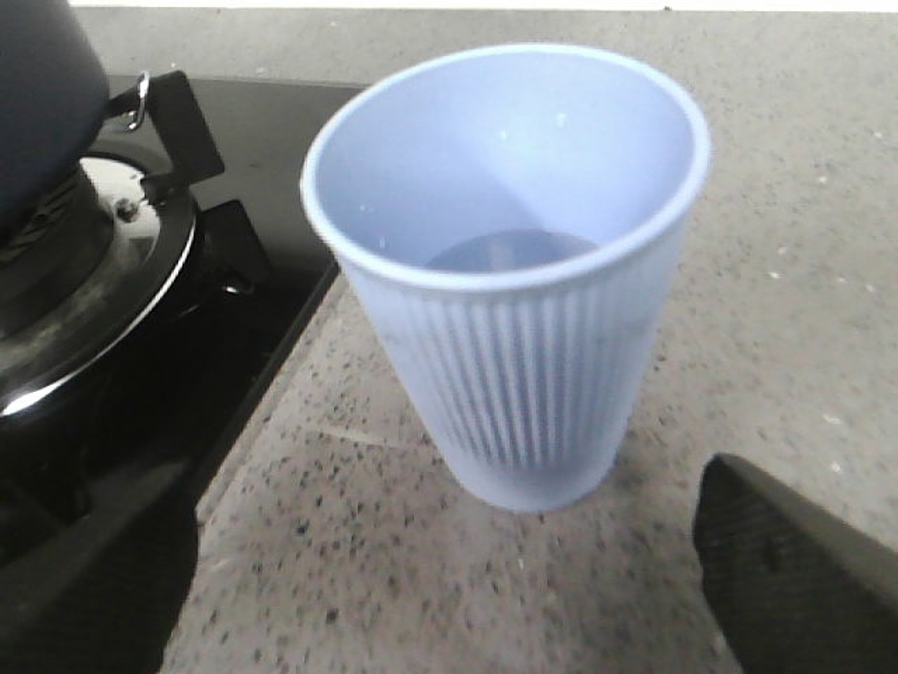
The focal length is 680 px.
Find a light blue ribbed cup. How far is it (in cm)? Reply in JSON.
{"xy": [500, 195], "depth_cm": 18.4}
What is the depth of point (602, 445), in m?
0.177
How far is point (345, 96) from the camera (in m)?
0.375
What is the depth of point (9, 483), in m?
0.228
